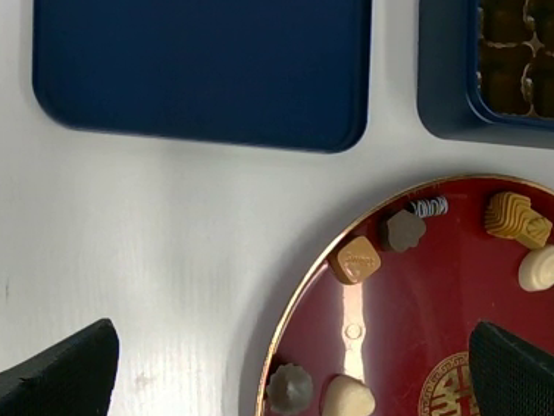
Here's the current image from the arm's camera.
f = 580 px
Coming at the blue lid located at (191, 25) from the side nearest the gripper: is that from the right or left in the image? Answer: right
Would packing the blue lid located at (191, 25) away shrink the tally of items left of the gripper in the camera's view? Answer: yes
